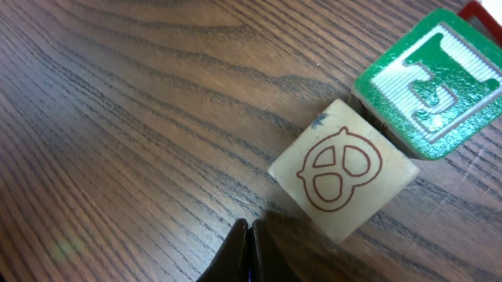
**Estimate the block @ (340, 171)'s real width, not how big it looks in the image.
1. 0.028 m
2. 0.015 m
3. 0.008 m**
1

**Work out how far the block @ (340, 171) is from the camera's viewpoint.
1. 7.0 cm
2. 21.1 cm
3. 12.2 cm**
1

